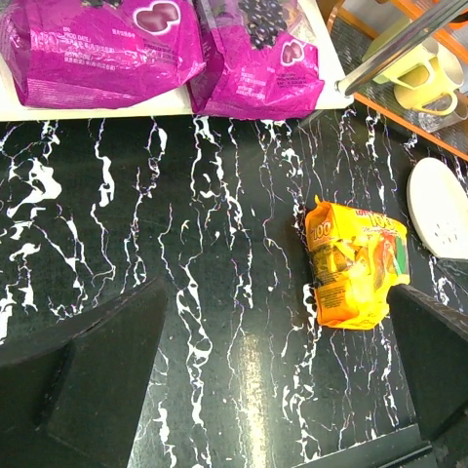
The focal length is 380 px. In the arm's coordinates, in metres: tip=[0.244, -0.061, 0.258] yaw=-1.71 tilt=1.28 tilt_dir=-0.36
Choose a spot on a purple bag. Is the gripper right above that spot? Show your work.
Purple bag: pixel (75, 54)
Spot straight below the gripper: (117, 333)
Gap right in the image ≈ -0.083 m
Gap up in the image ≈ 0.164 m
Image right, in the arm's axes = (cos(yaw), sin(yaw)) = (cos(-1.71), sin(-1.71)) = (-0.139, -0.990)
Image up, in the arm's axes = (-sin(yaw), cos(yaw)) = (0.990, -0.139)
Move = gap right · image right + gap up · image up = -0.083 · (-0.139, -0.990) + 0.164 · (0.990, -0.139) = (0.174, 0.059) m
Goal = tip + move = (0.244, -0.061) + (0.174, 0.059) = (0.418, -0.002) m
Distance to move = √(0.174² + 0.059²) = 0.184 m
Lined up (within 0.02 m)? 0.184 ≥ 0.02, so no
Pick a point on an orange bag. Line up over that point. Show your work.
Orange bag: pixel (357, 246)
Spot straight below the gripper: (117, 333)
Gap right in the image ≈ 0.243 m
Gap up in the image ≈ 0.113 m
Image right, in the arm's axes = (cos(yaw), sin(yaw)) = (cos(-1.71), sin(-1.71)) = (-0.139, -0.990)
Image up, in the arm's axes = (-sin(yaw), cos(yaw)) = (0.990, -0.139)
Move = gap right · image right + gap up · image up = 0.243 · (-0.139, -0.990) + 0.113 · (0.990, -0.139) = (0.078, -0.256) m
Goal = tip + move = (0.244, -0.061) + (0.078, -0.256) = (0.322, -0.317) m
Distance to move = √(0.078² + (-0.256)²) = 0.268 m
Lined up before moving (within 0.02 m)? 0.268 ≥ 0.02, so no
